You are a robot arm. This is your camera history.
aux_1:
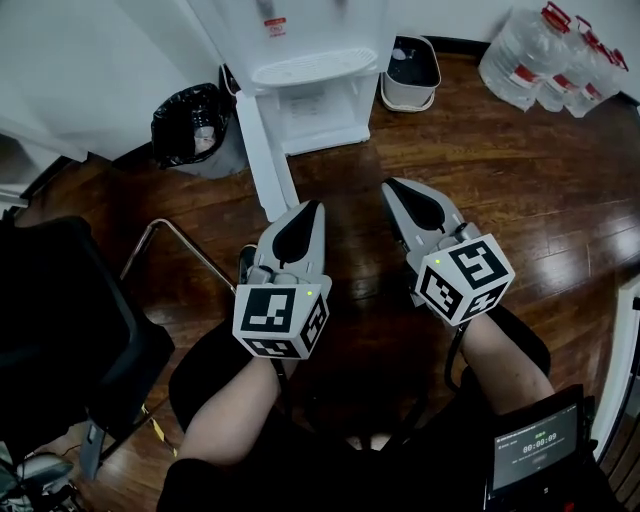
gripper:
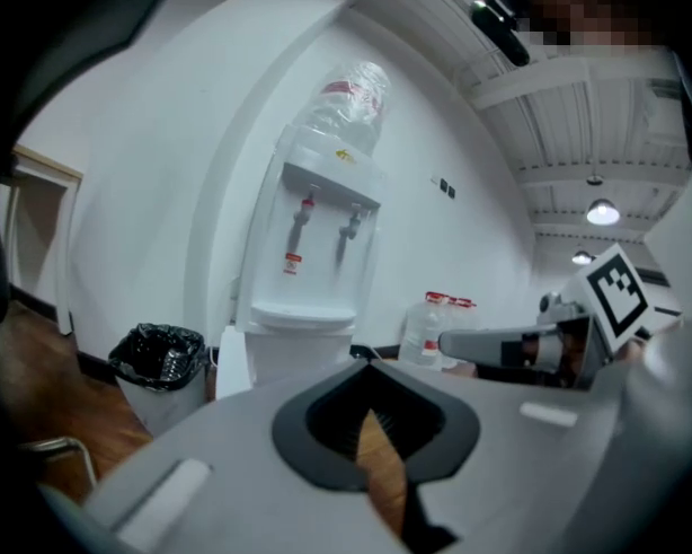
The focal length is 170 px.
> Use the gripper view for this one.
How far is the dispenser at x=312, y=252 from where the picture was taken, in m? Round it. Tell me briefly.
I'd say 0.37m.
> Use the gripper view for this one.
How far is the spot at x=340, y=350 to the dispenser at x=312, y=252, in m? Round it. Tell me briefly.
0.25m or so.
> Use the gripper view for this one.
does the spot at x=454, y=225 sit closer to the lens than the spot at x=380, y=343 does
No
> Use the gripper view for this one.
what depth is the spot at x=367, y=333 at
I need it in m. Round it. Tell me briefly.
It's 0.94m away.
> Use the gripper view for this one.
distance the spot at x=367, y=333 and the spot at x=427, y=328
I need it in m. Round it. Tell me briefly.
About 0.35m.
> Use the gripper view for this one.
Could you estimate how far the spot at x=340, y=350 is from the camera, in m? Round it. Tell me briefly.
The camera is 0.40m from the spot at x=340, y=350.
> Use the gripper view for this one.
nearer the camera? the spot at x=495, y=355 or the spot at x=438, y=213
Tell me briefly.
The spot at x=495, y=355 is closest.
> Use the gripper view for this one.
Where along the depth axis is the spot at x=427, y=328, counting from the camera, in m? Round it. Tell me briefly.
Its depth is about 0.88m.
